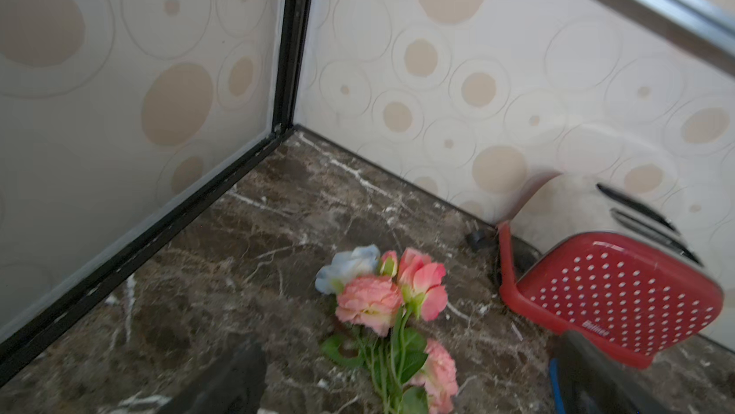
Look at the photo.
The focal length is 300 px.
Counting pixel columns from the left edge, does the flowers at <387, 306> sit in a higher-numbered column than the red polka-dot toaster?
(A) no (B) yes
A
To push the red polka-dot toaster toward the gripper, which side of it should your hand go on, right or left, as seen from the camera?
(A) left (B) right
B
